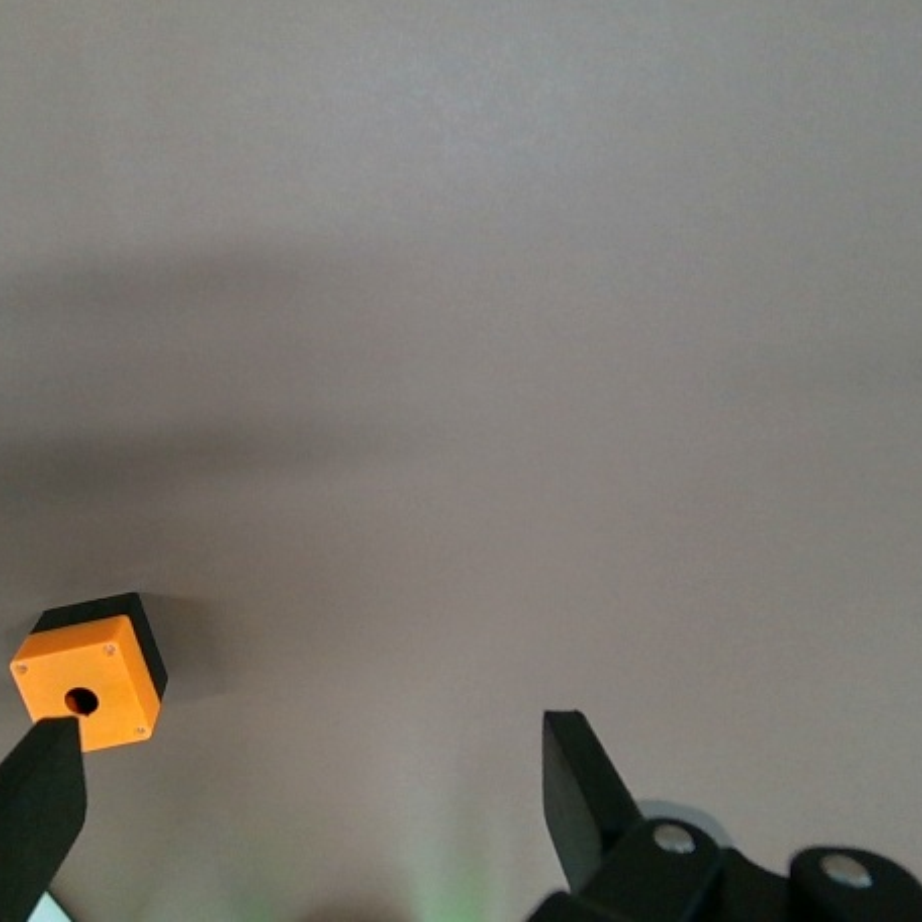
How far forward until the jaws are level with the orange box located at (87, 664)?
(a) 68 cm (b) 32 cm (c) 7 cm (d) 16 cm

(b) 32 cm

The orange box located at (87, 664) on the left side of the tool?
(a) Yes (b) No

(a) Yes

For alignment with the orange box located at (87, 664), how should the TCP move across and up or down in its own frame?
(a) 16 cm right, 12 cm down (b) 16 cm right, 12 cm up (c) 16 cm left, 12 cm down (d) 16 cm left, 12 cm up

(c) 16 cm left, 12 cm down

